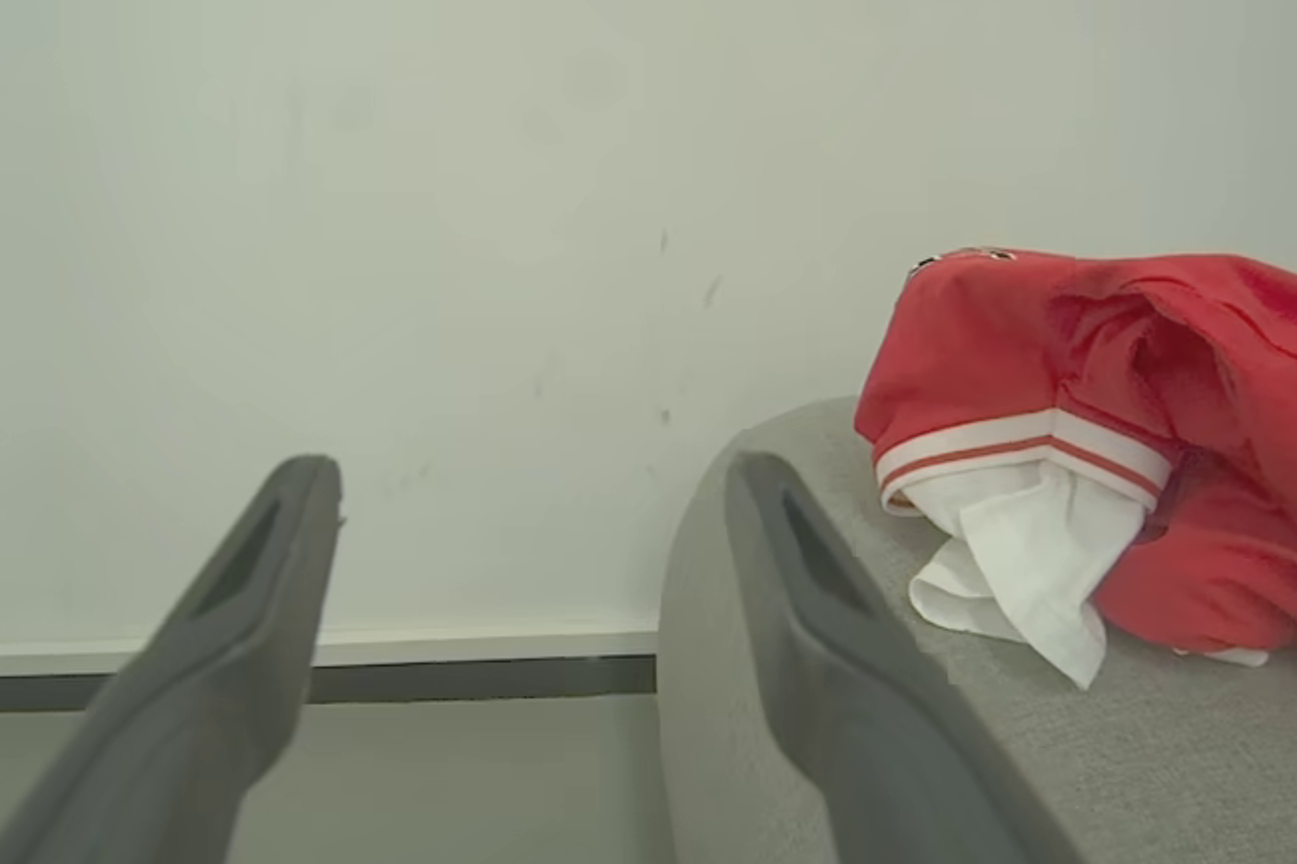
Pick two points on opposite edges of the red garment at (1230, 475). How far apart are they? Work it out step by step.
Actual span ≈ 12.0 cm
Edges: (1205, 650), (1261, 263)
Apparent span = √((1261 − 1205)² + (650 − 263)²) = 391 px
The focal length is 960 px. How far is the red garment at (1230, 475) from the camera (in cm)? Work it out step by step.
Depth = focal length × actual span ÷ apparent span = 960 × 12.0 ÷ 391 = 29.5 cm
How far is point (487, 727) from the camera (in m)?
0.776
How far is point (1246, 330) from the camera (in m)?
0.273
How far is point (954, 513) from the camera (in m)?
0.367
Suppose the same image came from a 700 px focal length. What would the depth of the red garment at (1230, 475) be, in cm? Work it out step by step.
Depth = focal length × actual span ÷ apparent span = 700 × 12.0 ÷ 391 = 21.5 cm
